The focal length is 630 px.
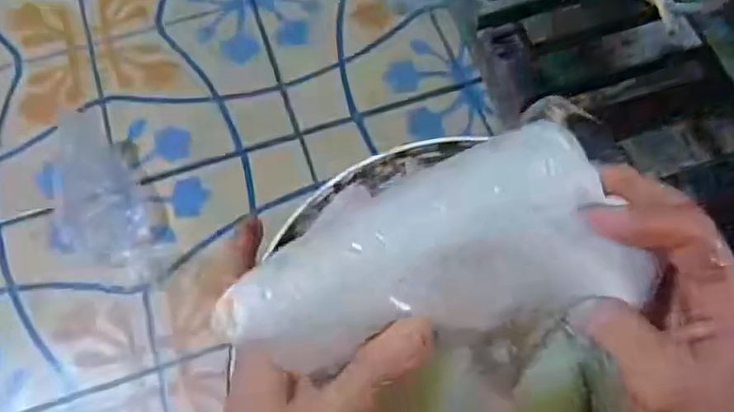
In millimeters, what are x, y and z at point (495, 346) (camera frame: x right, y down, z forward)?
(61, 67, 302)

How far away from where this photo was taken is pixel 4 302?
783 millimetres

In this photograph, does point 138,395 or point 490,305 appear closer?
point 490,305

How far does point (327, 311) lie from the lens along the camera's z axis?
0.257 metres

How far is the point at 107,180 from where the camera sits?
0.827 metres

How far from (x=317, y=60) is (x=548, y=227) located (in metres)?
0.717

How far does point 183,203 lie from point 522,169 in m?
0.646

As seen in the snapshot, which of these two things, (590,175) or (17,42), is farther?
(17,42)

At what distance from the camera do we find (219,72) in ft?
3.042

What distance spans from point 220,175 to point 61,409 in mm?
342

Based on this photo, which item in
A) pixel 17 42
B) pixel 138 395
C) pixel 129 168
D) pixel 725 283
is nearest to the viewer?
pixel 725 283

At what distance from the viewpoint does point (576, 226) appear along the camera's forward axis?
26.7cm

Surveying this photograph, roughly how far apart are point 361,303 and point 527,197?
0.083 m

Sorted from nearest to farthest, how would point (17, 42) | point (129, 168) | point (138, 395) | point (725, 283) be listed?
point (725, 283)
point (138, 395)
point (129, 168)
point (17, 42)

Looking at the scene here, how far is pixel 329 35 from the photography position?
95.2 centimetres

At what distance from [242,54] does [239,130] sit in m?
0.132

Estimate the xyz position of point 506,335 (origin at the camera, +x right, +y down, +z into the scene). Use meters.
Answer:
(0.066, 0.061, 0.299)

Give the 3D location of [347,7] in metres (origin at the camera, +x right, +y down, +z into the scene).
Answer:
(-0.030, -0.304, 0.967)

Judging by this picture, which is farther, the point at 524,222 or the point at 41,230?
the point at 41,230

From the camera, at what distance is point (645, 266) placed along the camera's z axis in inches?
10.56

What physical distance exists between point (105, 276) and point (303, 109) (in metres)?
0.346

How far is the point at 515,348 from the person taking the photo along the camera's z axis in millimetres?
306

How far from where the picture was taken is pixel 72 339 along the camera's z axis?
772 millimetres
